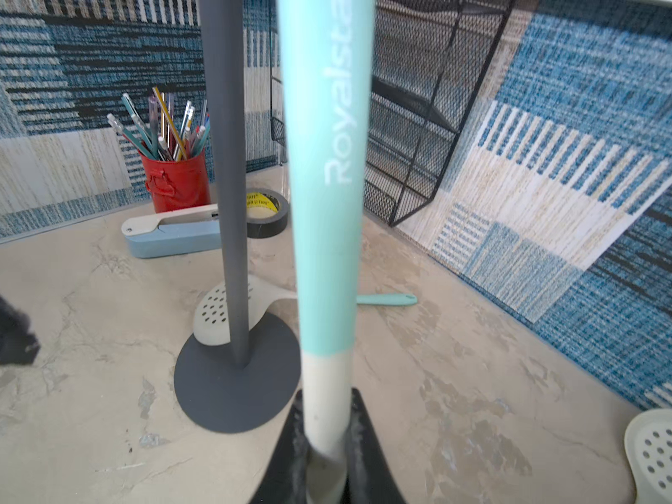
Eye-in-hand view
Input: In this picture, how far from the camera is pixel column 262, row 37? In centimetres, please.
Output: 56.8 centimetres
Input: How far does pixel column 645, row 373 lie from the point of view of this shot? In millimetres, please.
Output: 396 millimetres
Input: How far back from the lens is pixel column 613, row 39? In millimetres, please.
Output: 314 millimetres
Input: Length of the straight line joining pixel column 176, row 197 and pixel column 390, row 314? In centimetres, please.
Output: 37.0 centimetres
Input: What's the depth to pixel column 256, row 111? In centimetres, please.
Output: 64.5 centimetres
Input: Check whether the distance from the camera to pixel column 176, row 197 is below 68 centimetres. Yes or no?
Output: yes
